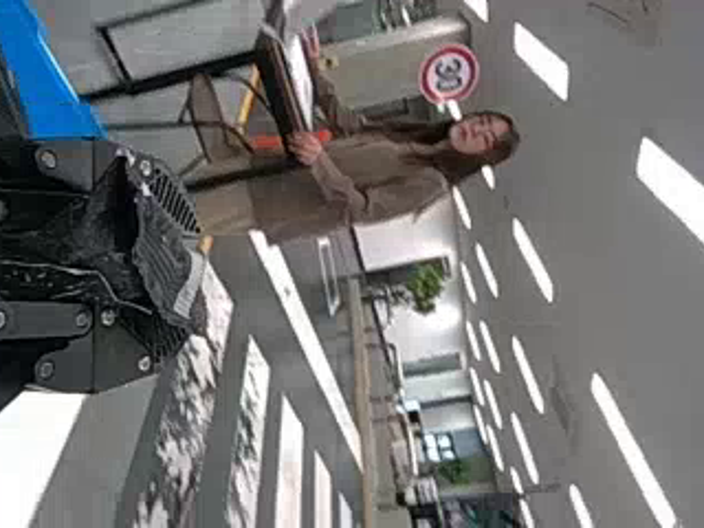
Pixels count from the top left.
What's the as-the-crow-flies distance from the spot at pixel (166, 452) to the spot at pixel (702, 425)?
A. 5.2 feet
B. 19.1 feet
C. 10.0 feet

C. 10.0 feet

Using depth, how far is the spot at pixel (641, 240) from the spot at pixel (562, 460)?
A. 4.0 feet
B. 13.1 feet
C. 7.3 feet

B. 13.1 feet

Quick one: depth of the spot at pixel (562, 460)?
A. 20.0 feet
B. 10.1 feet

A. 20.0 feet

